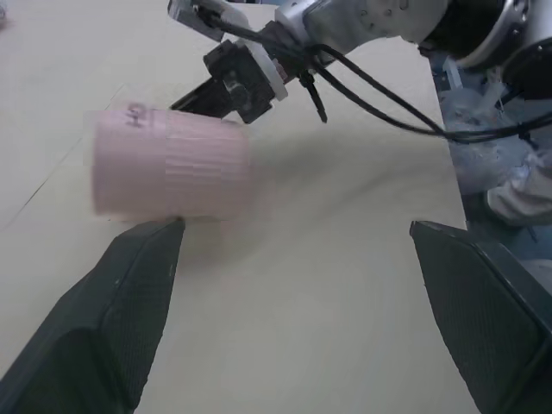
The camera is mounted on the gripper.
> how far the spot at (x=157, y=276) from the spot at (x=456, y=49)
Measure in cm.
28.3
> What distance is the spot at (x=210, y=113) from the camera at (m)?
0.281
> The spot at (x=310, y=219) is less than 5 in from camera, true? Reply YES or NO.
NO
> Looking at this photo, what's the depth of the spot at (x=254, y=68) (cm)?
26.1
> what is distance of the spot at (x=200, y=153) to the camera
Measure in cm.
23.5
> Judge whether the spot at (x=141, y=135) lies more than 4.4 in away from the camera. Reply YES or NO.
YES
